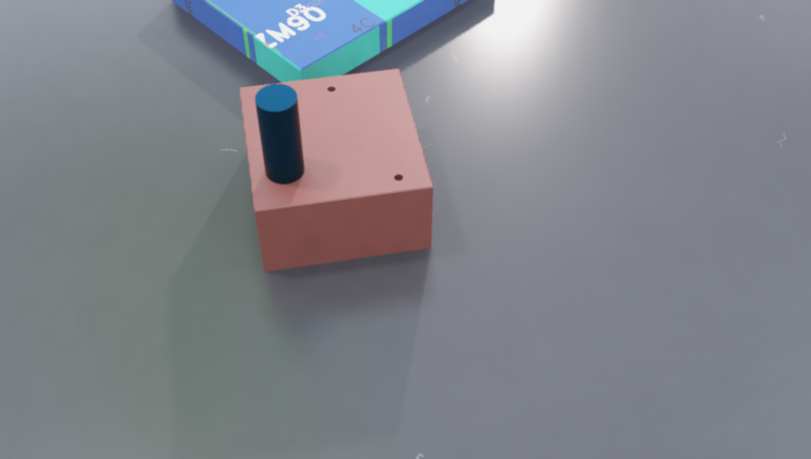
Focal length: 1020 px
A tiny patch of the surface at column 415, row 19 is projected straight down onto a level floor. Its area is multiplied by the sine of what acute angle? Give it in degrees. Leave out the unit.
0
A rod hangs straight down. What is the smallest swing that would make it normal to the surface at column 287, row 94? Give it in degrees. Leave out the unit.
0
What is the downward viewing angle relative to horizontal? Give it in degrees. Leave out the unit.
48
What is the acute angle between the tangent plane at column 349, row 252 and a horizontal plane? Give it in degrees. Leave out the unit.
90
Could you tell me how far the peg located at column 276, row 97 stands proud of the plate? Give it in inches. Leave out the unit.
1.7
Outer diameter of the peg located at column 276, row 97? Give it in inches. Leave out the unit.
0.7
